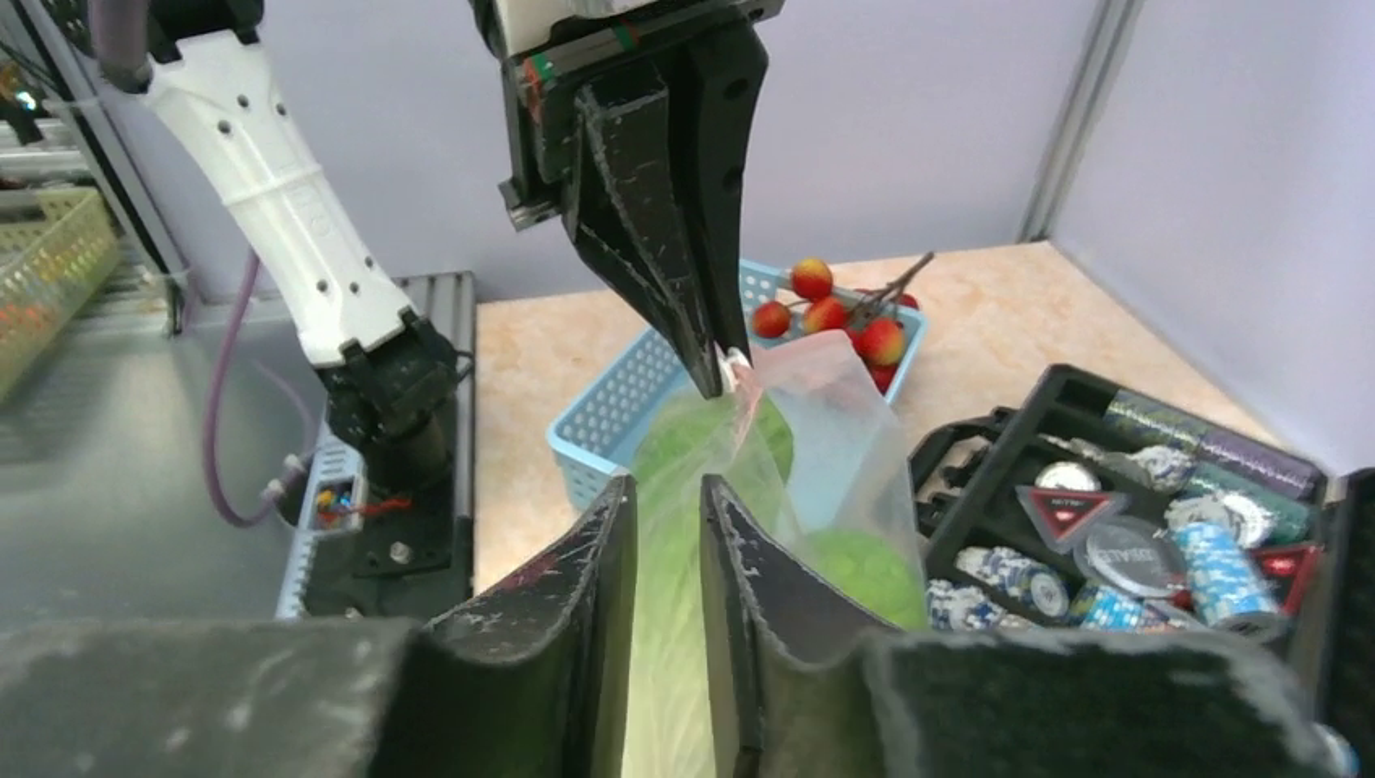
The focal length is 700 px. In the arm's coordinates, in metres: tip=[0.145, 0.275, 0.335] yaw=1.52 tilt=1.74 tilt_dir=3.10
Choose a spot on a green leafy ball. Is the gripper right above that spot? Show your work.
Green leafy ball: pixel (852, 558)
Spot straight below the gripper: below the image
Gap right in the image ~ 0.066 m
Gap up in the image ~ 0.056 m
Image right, in the arm's axes = (cos(yaw), sin(yaw)) = (cos(1.52), sin(1.52)) = (0.051, 0.999)
Image up, in the arm's axes = (-sin(yaw), cos(yaw)) = (-0.999, 0.051)
Move = gap right * image right + gap up * image up = 0.066 * (0.051, 0.999) + 0.056 * (-0.999, 0.051) = (-0.053, 0.069) m
Goal = tip + move = (0.145, 0.275) + (-0.053, 0.069) = (0.092, 0.344) m
Distance to move = sqrt((-0.053)**2 + 0.069**2) = 0.087 m
Lined up (within 0.02 m)? 0.087 >= 0.02, so no
